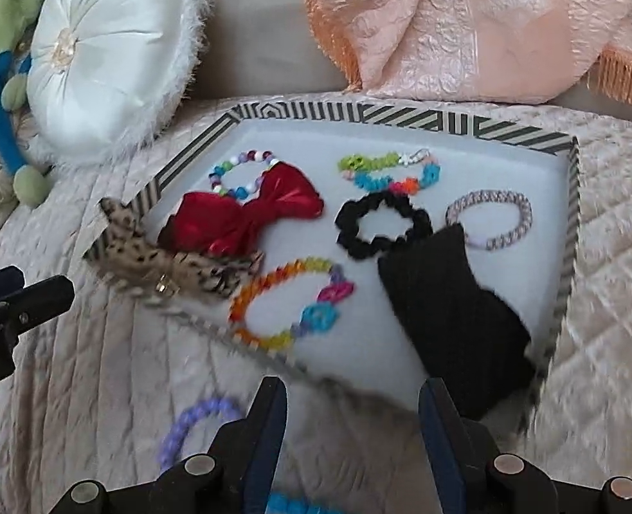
The camera's distance to pixel (79, 341) is greater than its distance to pixel (530, 369) by 119 millimeters.
Measured in 3D, the distance from pixel (492, 477) to pixel (79, 341) is 315 millimeters.
Out of pixel (120, 284) and pixel (492, 477), the one further from the camera is pixel (120, 284).
Pixel (199, 477) sits 70 millimeters from the camera.
The photo places pixel (101, 84) at a depth of 428 millimeters.
Measured from the camera, pixel (438, 239) is 210 millimeters away.
